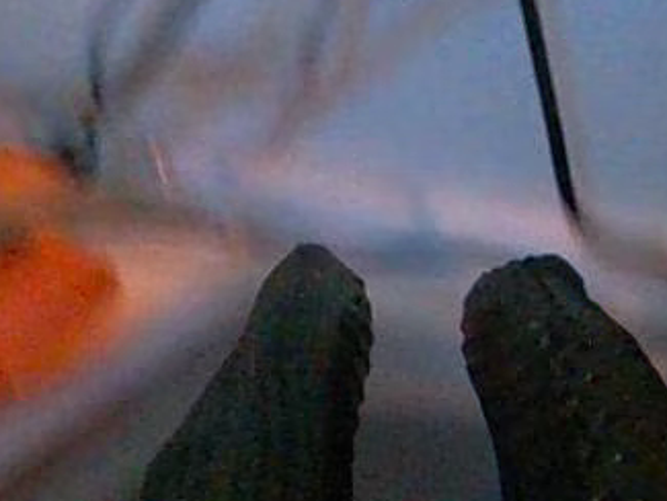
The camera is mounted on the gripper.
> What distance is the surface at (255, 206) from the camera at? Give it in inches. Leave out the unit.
17.0
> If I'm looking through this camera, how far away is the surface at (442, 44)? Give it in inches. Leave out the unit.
14.3
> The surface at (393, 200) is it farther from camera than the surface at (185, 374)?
Yes
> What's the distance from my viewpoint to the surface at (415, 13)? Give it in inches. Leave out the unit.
14.3
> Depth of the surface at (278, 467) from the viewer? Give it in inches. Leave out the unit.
2.6
